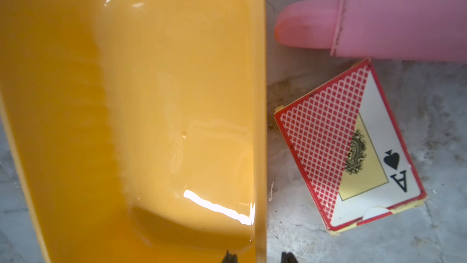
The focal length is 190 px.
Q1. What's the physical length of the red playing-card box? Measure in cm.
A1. Roughly 9.3 cm at its longest.

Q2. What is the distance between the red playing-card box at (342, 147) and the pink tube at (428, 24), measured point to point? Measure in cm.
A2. About 7.2 cm, straight-line.

